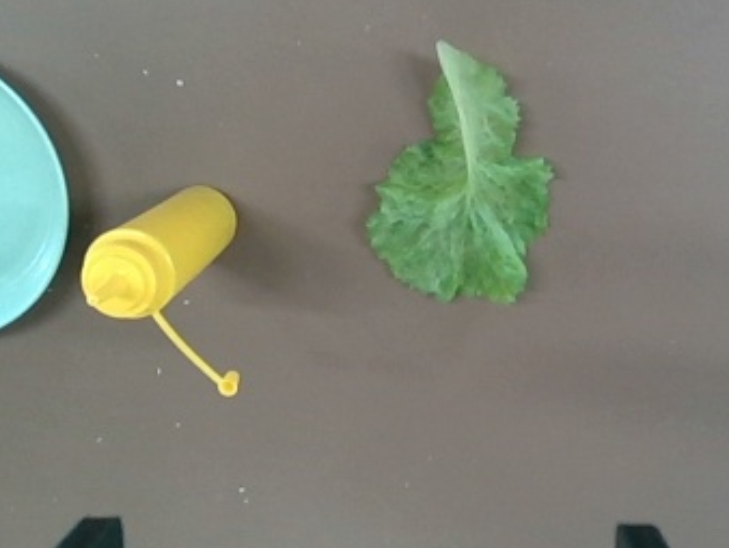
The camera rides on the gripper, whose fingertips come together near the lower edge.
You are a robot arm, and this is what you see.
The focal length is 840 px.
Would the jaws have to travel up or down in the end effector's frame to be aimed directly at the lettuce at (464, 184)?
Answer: up
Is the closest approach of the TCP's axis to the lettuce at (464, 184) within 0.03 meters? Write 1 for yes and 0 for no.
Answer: 0
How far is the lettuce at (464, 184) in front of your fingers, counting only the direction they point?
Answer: 14.9 inches
